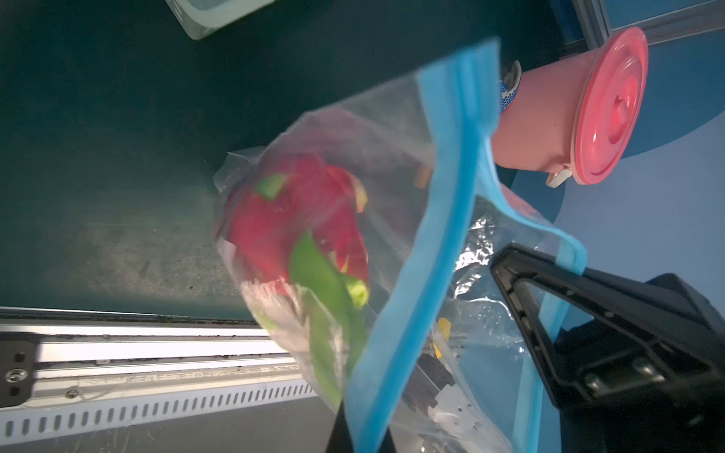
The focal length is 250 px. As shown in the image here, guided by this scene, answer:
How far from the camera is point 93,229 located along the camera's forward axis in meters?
0.25

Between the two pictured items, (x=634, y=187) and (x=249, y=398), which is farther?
(x=634, y=187)

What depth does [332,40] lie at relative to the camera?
0.33 metres

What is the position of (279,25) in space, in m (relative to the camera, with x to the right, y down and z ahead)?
(-0.090, -0.234, 0.292)

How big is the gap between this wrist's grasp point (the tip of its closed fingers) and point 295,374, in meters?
0.40

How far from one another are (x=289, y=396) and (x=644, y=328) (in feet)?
1.57

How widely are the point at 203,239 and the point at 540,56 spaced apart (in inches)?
30.27

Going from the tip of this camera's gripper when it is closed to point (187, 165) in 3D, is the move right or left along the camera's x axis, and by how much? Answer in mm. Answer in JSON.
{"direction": "left", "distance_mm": 190}

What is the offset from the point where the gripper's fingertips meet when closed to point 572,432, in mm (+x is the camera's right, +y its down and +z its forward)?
(102, 34, 25)

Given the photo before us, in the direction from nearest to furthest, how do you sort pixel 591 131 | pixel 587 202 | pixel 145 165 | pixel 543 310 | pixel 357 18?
pixel 543 310, pixel 145 165, pixel 357 18, pixel 591 131, pixel 587 202

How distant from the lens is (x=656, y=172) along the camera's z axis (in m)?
0.48

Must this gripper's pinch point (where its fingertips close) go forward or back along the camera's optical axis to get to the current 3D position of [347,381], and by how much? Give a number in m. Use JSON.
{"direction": "forward", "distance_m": 0.031}

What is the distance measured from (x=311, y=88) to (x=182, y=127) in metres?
0.16

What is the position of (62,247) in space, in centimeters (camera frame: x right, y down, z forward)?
(-28.8, 0.4, 24.6)

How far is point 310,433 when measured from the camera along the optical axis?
0.51 meters

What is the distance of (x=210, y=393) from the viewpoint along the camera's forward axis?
1.199 feet

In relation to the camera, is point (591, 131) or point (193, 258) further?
point (591, 131)

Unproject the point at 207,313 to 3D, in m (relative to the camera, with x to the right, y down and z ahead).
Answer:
(-0.200, 0.089, 0.337)

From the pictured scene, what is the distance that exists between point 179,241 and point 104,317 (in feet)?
0.35

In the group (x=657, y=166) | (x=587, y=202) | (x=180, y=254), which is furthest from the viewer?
(x=587, y=202)

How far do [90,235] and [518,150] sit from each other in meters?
0.65

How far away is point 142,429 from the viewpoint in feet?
1.08

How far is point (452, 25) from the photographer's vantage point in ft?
1.38

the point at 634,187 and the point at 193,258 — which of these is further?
the point at 634,187

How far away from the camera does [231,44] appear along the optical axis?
0.895ft

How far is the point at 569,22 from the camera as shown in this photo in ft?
1.83

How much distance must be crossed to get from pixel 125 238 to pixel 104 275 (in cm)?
4.2
